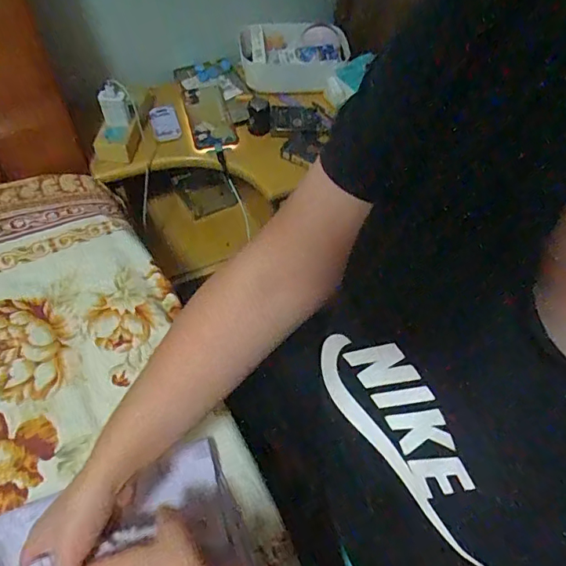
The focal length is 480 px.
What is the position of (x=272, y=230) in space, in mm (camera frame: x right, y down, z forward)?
(-8, -41, 380)

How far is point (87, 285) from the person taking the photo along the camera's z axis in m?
0.64

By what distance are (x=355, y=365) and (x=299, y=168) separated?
2.146 feet

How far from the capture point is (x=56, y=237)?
2.181 feet

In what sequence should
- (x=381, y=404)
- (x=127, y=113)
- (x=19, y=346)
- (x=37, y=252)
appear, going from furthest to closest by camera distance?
1. (x=127, y=113)
2. (x=37, y=252)
3. (x=19, y=346)
4. (x=381, y=404)

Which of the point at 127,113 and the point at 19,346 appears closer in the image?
the point at 19,346

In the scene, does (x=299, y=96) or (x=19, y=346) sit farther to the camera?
(x=299, y=96)

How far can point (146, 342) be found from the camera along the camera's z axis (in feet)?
1.96

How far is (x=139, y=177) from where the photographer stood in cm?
84.3

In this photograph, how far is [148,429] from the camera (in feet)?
1.25

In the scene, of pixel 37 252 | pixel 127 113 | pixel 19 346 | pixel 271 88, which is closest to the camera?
pixel 19 346

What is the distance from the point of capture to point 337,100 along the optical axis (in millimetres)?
974

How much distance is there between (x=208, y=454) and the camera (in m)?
0.53

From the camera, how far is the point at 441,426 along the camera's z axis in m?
0.26

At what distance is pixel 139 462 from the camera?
0.39 metres

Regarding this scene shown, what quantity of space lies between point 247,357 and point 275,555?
0.811ft

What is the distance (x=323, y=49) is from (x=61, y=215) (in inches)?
23.53

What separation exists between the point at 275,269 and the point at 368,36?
2.763ft

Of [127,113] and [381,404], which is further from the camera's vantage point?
[127,113]

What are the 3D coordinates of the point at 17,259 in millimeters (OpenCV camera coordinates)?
(-355, -31, 643)

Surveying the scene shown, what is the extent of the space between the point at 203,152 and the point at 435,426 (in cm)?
70.7

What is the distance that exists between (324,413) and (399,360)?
1.047ft

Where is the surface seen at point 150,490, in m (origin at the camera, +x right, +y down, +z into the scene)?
(-0.136, 0.212, 0.491)
